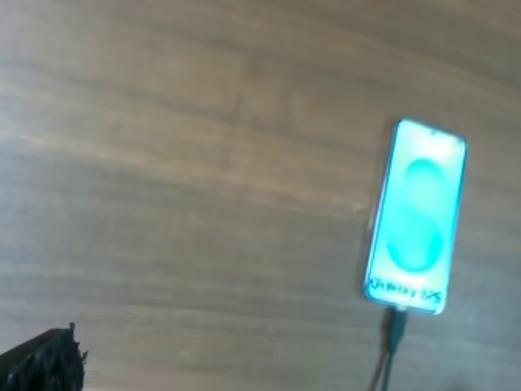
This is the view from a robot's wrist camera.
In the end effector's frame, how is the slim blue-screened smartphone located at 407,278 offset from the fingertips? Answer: 2.5 in right, 6.7 in down and 9.9 in forward
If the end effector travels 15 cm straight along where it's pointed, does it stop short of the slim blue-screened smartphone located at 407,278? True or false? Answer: True
